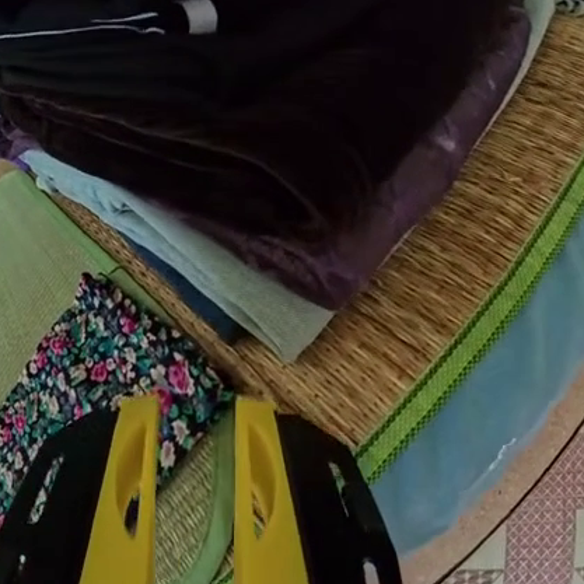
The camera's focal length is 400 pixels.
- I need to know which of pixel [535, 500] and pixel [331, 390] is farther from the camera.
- pixel [535, 500]
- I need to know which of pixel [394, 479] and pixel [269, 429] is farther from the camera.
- pixel [394, 479]
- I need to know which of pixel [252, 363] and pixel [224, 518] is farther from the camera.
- pixel [252, 363]
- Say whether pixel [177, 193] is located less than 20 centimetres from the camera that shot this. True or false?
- true
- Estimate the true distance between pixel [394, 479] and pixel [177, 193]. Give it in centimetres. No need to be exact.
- 13 centimetres
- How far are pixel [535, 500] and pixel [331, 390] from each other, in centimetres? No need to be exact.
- 48 centimetres
